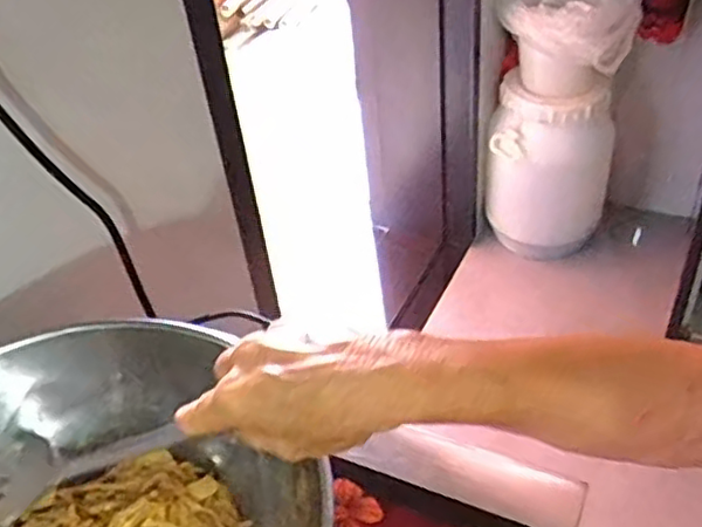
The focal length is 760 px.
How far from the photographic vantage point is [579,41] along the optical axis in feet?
5.00

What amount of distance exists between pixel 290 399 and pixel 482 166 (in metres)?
1.45

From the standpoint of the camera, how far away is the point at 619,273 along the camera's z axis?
2.02 metres

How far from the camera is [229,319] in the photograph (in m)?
0.87

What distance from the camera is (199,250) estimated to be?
940 millimetres

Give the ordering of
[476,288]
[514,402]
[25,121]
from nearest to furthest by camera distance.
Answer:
[514,402] < [25,121] < [476,288]

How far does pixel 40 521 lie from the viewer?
1.729 feet

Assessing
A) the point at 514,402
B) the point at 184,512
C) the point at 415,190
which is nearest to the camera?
the point at 514,402

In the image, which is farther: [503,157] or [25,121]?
[503,157]

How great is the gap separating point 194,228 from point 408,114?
0.87 meters

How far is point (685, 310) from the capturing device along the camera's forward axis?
1580 millimetres

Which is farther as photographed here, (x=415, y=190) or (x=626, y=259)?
(x=626, y=259)

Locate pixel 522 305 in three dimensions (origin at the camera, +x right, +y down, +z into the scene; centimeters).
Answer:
(45.8, 11.1, 201.0)

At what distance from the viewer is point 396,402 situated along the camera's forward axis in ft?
1.17

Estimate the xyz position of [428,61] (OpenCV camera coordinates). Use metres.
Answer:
(0.160, -0.412, 1.559)

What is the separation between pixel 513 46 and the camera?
1580 millimetres

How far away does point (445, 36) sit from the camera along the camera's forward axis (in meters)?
1.51

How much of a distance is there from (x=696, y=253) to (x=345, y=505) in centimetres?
119.3

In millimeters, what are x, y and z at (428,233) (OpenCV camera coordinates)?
(191, -73, 1862)

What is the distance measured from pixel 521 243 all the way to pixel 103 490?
1.50 m

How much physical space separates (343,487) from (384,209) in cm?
140.1

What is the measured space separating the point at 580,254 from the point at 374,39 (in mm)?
795

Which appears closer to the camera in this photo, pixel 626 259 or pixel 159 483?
pixel 159 483
